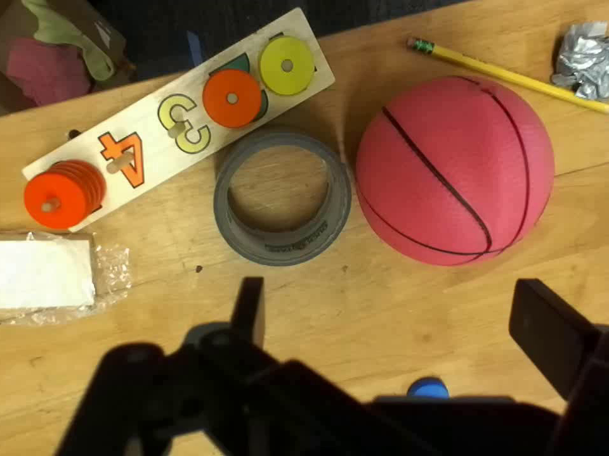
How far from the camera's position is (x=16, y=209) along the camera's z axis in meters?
0.333

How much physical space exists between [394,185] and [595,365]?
0.574ft

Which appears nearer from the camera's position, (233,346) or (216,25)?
(233,346)

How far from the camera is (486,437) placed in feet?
0.277

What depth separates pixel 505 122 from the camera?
0.812 ft

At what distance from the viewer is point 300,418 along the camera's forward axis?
8.2 cm

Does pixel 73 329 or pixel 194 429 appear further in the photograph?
pixel 73 329

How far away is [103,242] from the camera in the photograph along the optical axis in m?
0.350

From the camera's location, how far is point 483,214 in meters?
0.249

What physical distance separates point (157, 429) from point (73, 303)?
0.899 ft

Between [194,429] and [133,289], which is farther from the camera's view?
[133,289]

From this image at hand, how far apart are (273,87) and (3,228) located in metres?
0.221

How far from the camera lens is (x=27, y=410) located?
391 mm

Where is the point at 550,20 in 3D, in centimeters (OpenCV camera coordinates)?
(17.6, -14.9, 33.5)

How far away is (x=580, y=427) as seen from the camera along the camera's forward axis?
7.6 centimetres

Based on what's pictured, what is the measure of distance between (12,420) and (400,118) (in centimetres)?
39.8

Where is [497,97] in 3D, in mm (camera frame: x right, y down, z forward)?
(105, -71, 254)

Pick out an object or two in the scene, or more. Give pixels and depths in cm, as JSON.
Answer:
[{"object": "yellow pencil", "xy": [515, 77], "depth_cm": 33.8}, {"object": "pinkish-red ball", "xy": [455, 171], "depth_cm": 24.5}]
